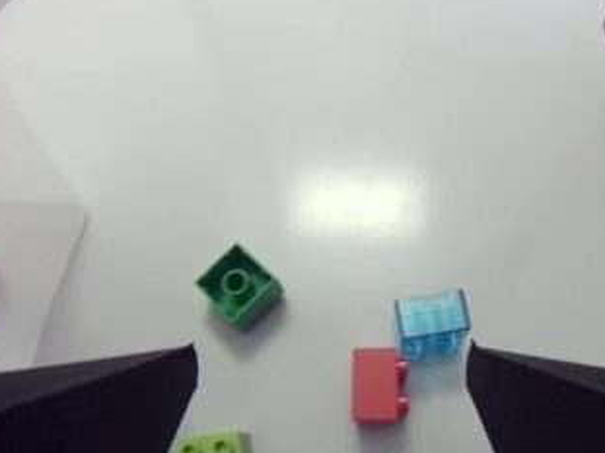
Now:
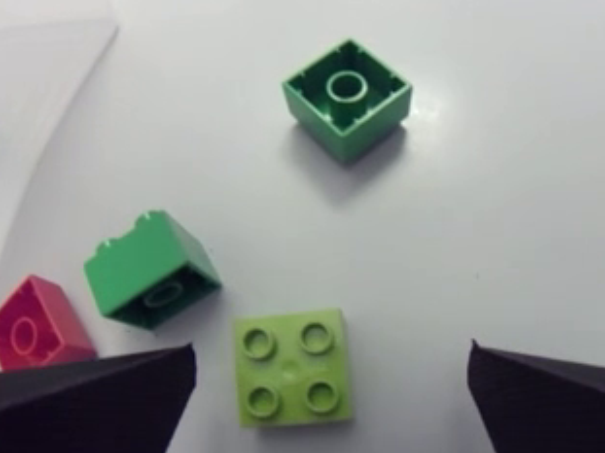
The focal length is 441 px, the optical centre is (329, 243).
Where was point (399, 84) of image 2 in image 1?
[268, 278]
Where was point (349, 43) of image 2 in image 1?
[236, 247]
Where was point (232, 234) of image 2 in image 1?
hidden
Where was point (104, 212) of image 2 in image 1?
hidden
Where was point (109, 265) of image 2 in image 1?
hidden
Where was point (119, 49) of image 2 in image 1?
[92, 233]
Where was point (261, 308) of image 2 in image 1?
[192, 433]
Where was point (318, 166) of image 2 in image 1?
[227, 332]
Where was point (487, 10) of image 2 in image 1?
[357, 181]
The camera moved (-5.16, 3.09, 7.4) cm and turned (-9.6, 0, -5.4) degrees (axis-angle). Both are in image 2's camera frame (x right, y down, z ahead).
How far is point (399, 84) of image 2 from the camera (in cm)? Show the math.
Match in image 1: (268, 278)
Lens distortion: too large to triangulate
Depth by eye ≈ 14.1 cm
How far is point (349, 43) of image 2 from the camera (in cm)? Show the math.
Match in image 1: (236, 247)
Lens distortion: too large to triangulate
Depth by eye ≈ 14.6 cm
